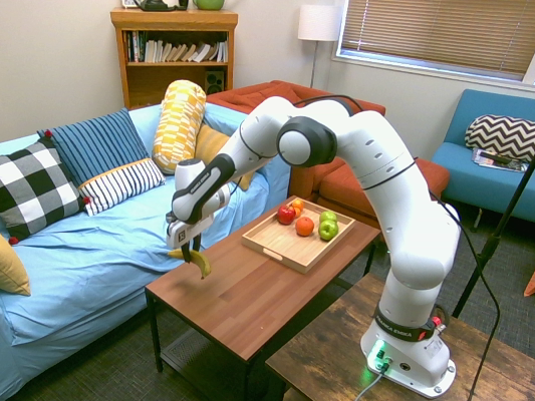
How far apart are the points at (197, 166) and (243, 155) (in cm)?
22.5
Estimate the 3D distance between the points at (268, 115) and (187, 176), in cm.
34.0
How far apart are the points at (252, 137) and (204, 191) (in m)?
0.19
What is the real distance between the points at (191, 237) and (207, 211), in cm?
21.0
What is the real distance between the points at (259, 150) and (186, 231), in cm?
40.7
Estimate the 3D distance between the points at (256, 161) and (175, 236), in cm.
37.0
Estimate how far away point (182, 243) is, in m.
1.23
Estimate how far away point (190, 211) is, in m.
1.05
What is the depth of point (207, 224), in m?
1.31
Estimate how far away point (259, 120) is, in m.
0.90
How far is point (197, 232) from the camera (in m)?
1.28
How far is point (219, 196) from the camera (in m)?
1.11
